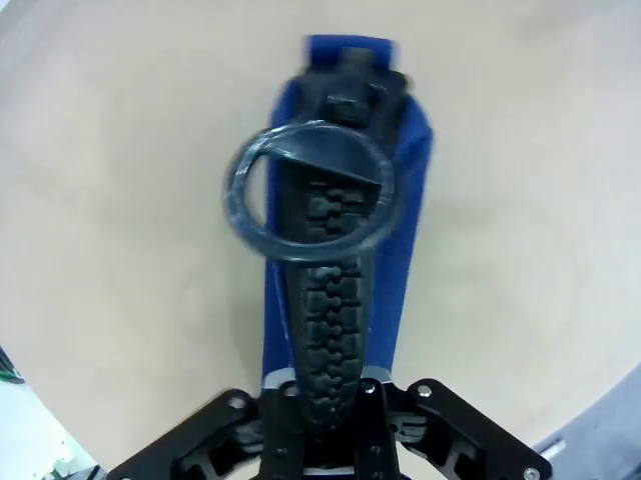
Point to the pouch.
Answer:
[336, 290]

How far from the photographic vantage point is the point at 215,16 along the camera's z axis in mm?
160

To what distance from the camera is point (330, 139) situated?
7.7 cm

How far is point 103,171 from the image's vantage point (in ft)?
0.594

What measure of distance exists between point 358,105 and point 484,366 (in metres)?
0.190

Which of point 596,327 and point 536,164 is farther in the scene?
point 596,327

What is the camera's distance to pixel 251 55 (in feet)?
0.543

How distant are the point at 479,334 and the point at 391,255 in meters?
0.111

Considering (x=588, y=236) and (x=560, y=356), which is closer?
(x=588, y=236)

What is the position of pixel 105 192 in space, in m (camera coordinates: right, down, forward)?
(-0.124, -0.031, 0.184)

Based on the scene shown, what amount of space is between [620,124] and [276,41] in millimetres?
215

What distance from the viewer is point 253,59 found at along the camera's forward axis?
0.166m

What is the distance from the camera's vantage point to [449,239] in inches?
7.36

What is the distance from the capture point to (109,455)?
23.6 cm

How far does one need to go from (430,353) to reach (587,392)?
0.498 ft

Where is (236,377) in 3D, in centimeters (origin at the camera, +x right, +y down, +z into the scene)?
(-5.2, 8.0, 21.0)

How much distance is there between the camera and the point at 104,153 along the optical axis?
17.8 cm
